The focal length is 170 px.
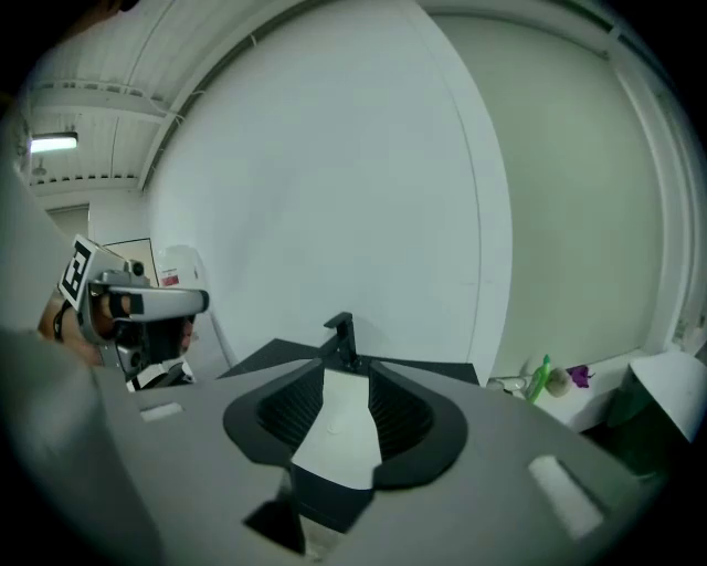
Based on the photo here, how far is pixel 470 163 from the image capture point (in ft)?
1.085

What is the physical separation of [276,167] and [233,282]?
607 mm

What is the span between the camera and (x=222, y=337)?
0.998 m

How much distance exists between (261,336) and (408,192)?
900 millimetres

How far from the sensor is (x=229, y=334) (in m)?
0.935

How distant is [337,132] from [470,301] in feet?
2.137

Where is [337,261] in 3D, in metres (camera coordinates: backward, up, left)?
(-0.524, 0.062, 0.052)

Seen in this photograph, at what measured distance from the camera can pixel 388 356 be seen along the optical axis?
53.8 cm

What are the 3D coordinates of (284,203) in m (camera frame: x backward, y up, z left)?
(-0.551, 0.280, 0.252)

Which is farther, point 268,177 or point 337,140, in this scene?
point 268,177

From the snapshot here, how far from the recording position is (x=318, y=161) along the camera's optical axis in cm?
47.1

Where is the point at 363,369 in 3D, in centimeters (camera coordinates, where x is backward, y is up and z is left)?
(-49.8, -28.5, -3.3)

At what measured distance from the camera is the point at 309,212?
1.710 feet

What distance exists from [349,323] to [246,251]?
569 mm

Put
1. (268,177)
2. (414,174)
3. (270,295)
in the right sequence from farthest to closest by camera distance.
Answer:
(270,295), (268,177), (414,174)

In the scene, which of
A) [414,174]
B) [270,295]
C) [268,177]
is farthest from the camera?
[270,295]

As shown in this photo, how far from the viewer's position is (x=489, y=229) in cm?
35.1

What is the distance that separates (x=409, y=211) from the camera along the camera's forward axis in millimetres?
419

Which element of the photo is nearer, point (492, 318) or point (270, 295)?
point (492, 318)

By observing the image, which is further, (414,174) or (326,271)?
(326,271)

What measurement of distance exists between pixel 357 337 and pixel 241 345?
0.828 meters

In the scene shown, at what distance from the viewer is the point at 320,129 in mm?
443

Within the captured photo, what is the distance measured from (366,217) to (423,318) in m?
0.342
